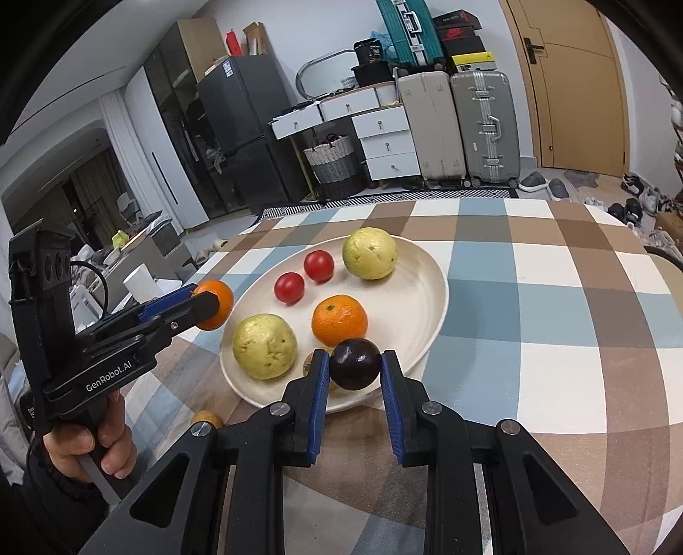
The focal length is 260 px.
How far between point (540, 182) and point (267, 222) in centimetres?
168.4

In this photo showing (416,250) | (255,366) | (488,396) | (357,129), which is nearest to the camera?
(488,396)

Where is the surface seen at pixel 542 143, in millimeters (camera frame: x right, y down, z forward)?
(1533, -1234, 1441)

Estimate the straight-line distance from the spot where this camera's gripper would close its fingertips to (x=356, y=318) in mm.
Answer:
69

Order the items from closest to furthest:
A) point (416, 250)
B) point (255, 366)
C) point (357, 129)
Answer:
1. point (255, 366)
2. point (416, 250)
3. point (357, 129)

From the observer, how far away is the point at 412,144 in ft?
5.077

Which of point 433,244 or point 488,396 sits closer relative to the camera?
point 488,396

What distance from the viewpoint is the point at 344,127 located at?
176.0 cm

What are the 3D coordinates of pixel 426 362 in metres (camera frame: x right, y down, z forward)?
(0.053, 0.049, 0.183)

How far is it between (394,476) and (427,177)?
1.875m

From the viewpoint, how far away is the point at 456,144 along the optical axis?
1.422 m

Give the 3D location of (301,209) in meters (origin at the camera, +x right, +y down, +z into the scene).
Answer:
(-0.439, -0.716, 2.083)

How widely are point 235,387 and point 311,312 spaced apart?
111mm

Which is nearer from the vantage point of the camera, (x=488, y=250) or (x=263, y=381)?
(x=263, y=381)

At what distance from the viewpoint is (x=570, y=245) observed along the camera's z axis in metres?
0.217

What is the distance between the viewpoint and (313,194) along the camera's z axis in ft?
7.116

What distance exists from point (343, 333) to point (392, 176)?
1.849 m

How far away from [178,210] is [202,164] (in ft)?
3.340

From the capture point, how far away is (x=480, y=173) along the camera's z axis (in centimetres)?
145.4

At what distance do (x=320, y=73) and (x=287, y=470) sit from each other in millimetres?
2517

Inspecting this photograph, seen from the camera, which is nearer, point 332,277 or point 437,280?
point 437,280

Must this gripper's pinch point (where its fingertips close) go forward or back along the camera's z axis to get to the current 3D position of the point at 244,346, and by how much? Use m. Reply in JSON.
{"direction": "forward", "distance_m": 0.050}

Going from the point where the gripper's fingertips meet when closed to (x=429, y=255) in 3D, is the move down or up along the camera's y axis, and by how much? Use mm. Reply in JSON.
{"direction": "up", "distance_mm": 72}

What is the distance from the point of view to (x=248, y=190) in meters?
2.232

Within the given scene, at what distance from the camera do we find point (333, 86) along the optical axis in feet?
5.577

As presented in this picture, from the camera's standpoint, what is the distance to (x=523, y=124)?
1422mm

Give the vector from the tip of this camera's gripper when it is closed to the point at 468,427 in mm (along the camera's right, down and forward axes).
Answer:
(35, 5, -60)
